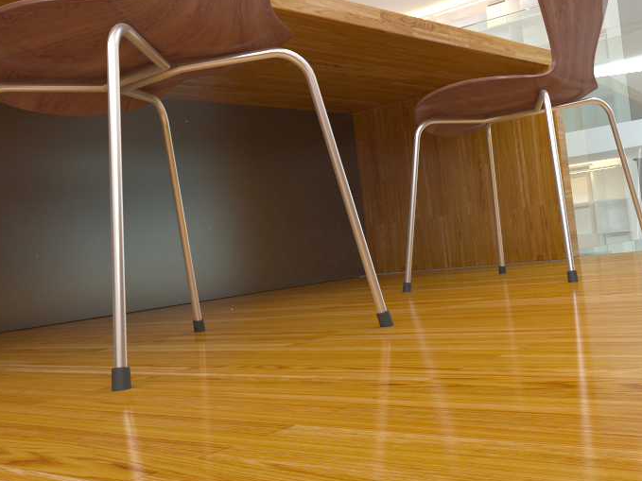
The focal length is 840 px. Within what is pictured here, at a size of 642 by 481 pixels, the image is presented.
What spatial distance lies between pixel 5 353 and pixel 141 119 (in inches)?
40.7

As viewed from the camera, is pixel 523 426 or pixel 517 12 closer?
pixel 523 426

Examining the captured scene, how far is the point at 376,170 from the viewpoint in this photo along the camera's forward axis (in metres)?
2.83

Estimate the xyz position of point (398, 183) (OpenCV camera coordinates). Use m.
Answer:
(0.26, -0.19, 2.78)

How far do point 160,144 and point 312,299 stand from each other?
685 millimetres

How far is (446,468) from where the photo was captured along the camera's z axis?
39cm

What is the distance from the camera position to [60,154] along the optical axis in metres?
2.00

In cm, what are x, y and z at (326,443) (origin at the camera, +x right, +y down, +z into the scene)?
(0, 11, 46)

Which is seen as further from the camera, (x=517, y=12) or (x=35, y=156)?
(x=517, y=12)

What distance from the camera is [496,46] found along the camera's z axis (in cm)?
218

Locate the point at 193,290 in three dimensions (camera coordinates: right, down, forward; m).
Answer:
(-0.20, 0.08, 1.29)

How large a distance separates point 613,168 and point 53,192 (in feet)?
5.10

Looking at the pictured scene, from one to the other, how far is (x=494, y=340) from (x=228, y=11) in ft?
1.56

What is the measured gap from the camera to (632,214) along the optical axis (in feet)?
7.93

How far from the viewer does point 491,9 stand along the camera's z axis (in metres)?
9.45

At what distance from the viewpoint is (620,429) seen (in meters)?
0.43

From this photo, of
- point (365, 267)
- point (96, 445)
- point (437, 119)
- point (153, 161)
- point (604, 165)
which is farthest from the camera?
point (604, 165)

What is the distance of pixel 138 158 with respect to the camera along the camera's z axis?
2.17 m

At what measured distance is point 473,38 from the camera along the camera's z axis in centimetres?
209

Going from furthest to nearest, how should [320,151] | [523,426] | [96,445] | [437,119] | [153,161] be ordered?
[320,151], [153,161], [437,119], [96,445], [523,426]

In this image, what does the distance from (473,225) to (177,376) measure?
1.91m

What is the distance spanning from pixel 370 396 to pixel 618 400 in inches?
6.7

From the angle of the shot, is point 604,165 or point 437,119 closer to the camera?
point 437,119
